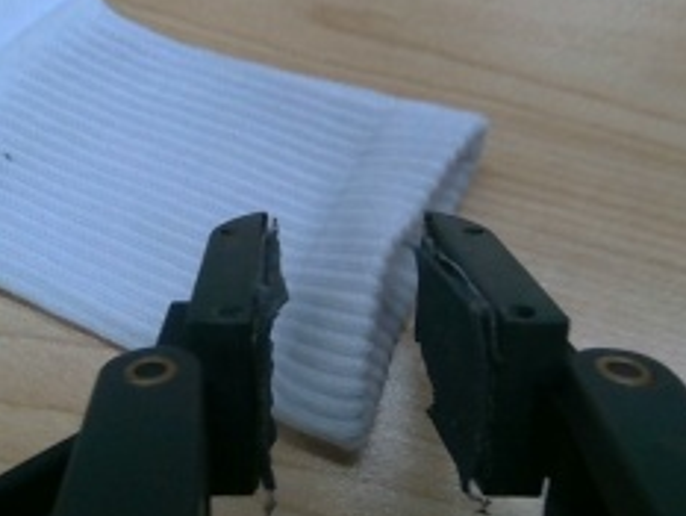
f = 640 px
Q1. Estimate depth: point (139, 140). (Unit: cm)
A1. roughly 14.5 centimetres

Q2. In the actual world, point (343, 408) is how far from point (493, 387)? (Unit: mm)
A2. roughly 30 millimetres

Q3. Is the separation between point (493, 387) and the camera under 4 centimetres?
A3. no

